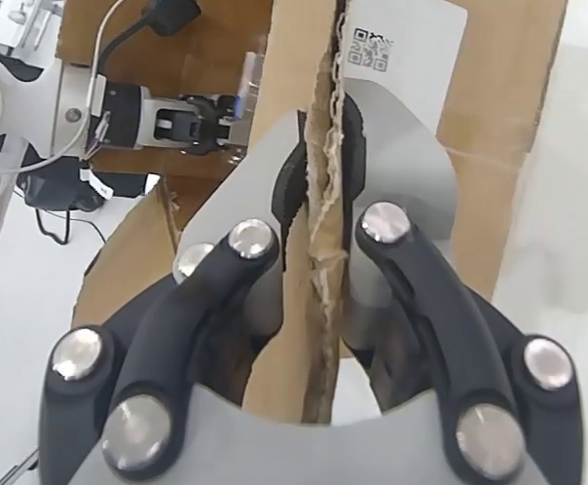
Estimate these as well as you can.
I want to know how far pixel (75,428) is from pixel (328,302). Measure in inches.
Around 2.2 in.
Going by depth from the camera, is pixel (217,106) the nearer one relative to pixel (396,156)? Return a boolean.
False
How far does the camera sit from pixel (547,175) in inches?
Around 13.5 in.
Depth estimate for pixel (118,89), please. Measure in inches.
Around 14.3 in.
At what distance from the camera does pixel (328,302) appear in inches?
Around 4.4 in.
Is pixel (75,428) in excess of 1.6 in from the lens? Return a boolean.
True
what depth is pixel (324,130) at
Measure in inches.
Around 4.2 in.
